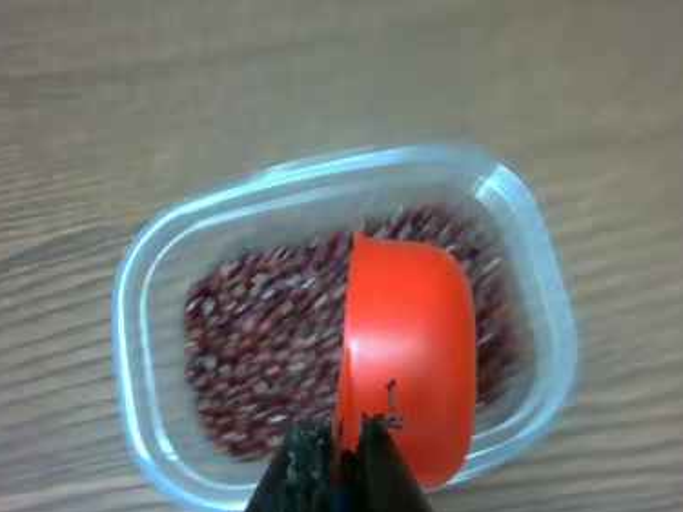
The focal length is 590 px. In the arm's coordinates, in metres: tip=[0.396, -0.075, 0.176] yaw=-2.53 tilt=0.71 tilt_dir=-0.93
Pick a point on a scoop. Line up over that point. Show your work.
Scoop: pixel (408, 317)
Where the gripper would land: (365, 425)
Gap right in the image ≈ 0.011 m
Gap up in the image ≈ 0.026 m
Image right, in the arm's axes = (cos(yaw), sin(yaw)) = (cos(-2.53), sin(-2.53)) = (-0.819, -0.574)
Image up, in the arm's axes = (-sin(yaw), cos(yaw)) = (0.574, -0.819)
Move = gap right × image right + gap up × image up = 0.011 × (-0.819, -0.574) + 0.026 × (0.574, -0.819) = (0.006, -0.028) m
New position = tip + move = (0.396, -0.075) + (0.006, -0.028) = (0.402, -0.103) m
Length of the move = √(0.006² + (-0.028)²) = 0.029 m
Lined up to begin with (within 0.02 m)? 0.029 ≥ 0.02, so no
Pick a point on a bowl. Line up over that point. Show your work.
Bowl: pixel (312, 195)
Where the gripper would land: (365, 425)
Gap right in the image ≈ -0.020 m
Gap up in the image ≈ 0.086 m
Image right, in the arm's axes = (cos(yaw), sin(yaw)) = (cos(-2.53), sin(-2.53)) = (-0.819, -0.574)
Image up, in the arm's axes = (-sin(yaw), cos(yaw)) = (0.574, -0.819)
Move = gap right × image right + gap up × image up = -0.020 × (-0.819, -0.574) + 0.086 × (0.574, -0.819) = (0.066, -0.059) m
New position = tip + move = (0.396, -0.075) + (0.066, -0.059) = (0.462, -0.134) m
Length of the move = √(0.066² + (-0.059)²) = 0.089 m
Lined up to begin with (within 0.02 m)? 0.089 ≥ 0.02, so no
